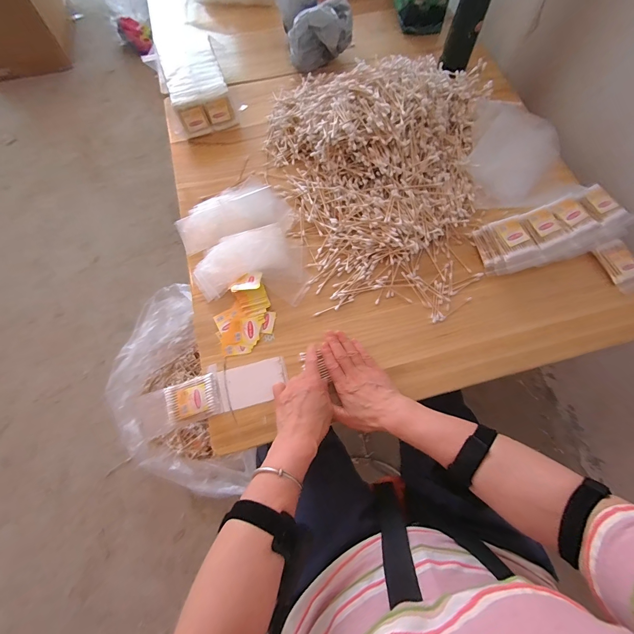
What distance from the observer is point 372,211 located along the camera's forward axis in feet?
1.755

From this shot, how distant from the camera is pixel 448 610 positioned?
21.9 cm

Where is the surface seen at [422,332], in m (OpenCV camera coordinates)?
(0.170, 0.024, 0.506)

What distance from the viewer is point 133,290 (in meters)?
1.146

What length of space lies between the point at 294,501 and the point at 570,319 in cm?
49.7

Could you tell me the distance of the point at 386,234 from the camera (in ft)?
1.720

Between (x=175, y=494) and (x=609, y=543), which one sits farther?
(x=175, y=494)

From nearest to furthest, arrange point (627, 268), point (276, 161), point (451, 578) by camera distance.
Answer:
point (451, 578) < point (627, 268) < point (276, 161)

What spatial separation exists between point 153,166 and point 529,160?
4.803 ft

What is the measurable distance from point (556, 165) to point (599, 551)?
58.5 centimetres

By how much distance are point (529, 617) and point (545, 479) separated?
0.143 m

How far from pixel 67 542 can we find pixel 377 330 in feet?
3.449

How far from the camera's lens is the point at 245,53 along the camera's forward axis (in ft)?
2.887

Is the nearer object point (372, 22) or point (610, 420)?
point (610, 420)

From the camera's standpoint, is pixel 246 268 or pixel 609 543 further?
pixel 246 268

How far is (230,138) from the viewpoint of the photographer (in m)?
0.667

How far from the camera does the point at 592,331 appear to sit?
48.8cm

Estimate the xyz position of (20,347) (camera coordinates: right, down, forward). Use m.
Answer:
(-1.095, 0.114, 1.159)

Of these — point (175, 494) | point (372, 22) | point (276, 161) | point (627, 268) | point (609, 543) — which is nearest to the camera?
point (609, 543)

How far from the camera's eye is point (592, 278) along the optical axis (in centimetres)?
50.5

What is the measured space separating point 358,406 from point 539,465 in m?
0.207

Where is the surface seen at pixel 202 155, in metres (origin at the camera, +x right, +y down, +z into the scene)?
(-0.238, -0.337, 0.655)

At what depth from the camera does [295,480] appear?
35.1 cm
